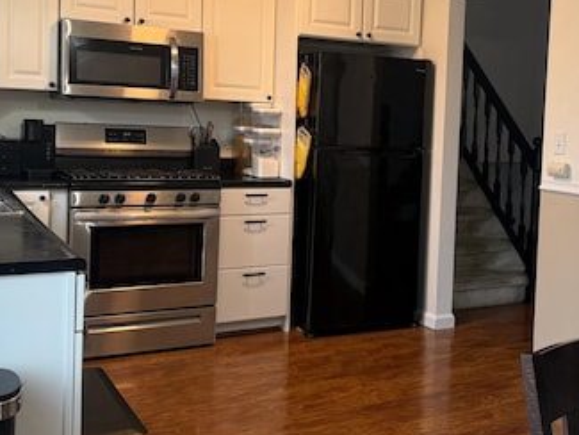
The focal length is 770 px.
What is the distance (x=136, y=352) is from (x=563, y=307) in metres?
2.23

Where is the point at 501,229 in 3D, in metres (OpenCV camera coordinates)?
(1.62, 0.09, 5.79)

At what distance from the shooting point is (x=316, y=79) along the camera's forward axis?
444cm

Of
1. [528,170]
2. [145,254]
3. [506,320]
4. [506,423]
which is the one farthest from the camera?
[528,170]

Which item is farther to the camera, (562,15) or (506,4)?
(506,4)

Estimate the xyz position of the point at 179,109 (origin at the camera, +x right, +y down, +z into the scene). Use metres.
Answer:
(-0.68, -0.68, 4.93)

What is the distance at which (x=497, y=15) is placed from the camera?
645cm

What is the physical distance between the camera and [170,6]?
14.7 feet

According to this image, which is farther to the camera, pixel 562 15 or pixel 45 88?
pixel 45 88

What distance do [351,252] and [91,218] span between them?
1.49m

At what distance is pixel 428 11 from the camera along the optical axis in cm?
479

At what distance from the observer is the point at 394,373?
13.0 ft

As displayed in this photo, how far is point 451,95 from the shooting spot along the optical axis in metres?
4.67

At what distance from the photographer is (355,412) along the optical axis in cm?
344

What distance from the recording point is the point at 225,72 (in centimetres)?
467

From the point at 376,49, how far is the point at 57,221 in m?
2.34

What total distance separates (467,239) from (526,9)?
2.34 metres

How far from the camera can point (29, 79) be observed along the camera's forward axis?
4.30 metres

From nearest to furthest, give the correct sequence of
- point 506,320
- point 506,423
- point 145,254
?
point 506,423
point 145,254
point 506,320

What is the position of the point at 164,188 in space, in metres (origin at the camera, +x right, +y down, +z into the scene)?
(-0.66, -0.16, 4.24)

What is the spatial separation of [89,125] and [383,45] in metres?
1.91

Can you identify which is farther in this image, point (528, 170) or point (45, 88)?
point (528, 170)

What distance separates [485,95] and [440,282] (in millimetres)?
1945
